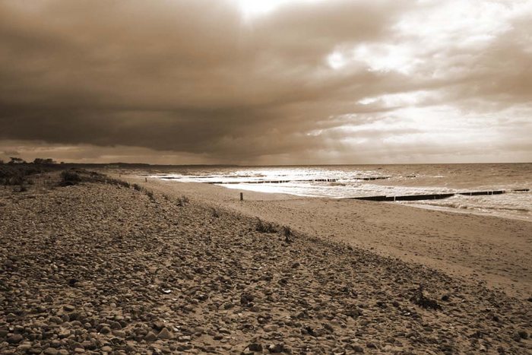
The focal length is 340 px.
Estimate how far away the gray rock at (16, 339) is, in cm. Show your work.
Edge pixels: (7, 338), (22, 338)
Physical size: about 22.3 cm
Apparent size = 22 - 7 = 15 px
Distance from the camera = focal length * physical size / apparent size = 340 * 22.3 / 15 = 505.5 cm
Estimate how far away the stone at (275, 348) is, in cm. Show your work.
Edge pixels: (267, 348), (284, 348)
Physical size: about 27.2 cm
Apparent size = 284 - 267 = 17 px
Distance from the camera = focal length * physical size / apparent size = 340 * 27.2 / 17 = 544.0 cm
